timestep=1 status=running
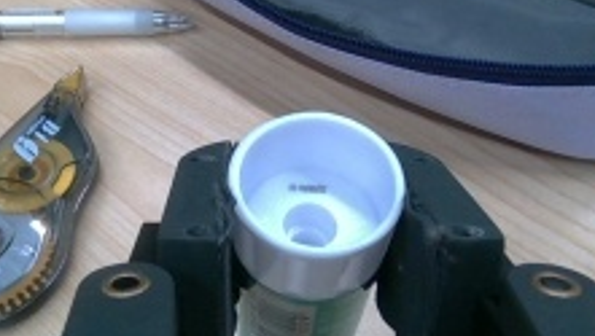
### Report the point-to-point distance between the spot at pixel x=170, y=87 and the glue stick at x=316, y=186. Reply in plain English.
They're about 14.5 cm apart.

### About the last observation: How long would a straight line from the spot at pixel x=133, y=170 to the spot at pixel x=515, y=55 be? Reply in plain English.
approx 14.9 cm

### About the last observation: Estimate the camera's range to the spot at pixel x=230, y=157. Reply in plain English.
10.1 cm.

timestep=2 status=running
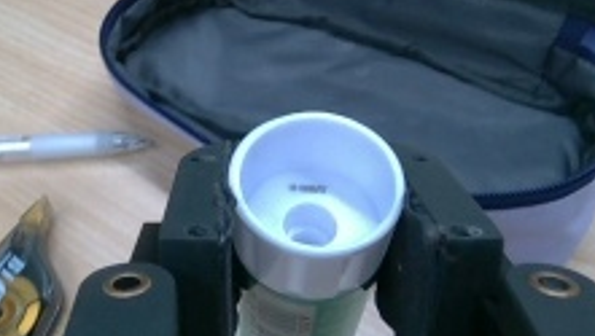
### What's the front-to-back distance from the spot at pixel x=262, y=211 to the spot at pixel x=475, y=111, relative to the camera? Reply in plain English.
The spot at pixel x=475, y=111 is 16.3 cm farther back.

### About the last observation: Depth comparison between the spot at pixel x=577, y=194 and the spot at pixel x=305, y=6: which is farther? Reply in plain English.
The spot at pixel x=305, y=6 is the farther one.

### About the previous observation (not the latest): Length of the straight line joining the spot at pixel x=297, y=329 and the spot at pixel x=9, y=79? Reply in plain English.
19.1 cm or so.

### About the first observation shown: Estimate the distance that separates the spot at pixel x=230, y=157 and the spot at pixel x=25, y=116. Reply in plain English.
About 13.2 cm, straight-line.

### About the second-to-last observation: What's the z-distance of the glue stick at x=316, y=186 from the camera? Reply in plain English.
I'd estimate 9.8 cm.

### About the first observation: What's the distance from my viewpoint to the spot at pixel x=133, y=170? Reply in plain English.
20.4 cm.

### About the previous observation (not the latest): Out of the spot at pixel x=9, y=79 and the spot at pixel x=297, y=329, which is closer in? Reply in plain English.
I'd say the spot at pixel x=297, y=329.

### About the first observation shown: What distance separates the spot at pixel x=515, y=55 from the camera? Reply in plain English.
Somewhere near 22.7 cm.

